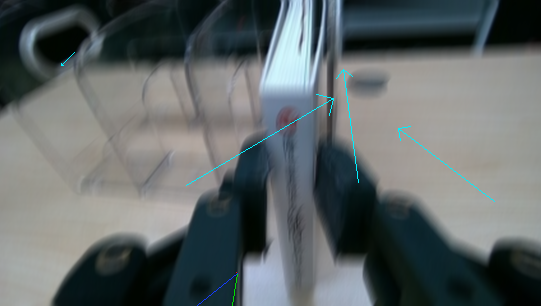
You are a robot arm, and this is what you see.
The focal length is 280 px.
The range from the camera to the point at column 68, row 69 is 242 mm.
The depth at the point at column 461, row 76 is 327 mm.
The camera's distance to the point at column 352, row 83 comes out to 362 mm.
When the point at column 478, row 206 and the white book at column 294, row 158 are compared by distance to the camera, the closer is the white book at column 294, row 158.
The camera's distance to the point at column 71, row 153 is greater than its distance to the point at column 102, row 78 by 61 mm.
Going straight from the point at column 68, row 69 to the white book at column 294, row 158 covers 250 mm.
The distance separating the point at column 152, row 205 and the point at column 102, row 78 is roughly 107 mm.
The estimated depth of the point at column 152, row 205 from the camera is 237 mm.
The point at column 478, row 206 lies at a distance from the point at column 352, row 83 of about 216 mm.
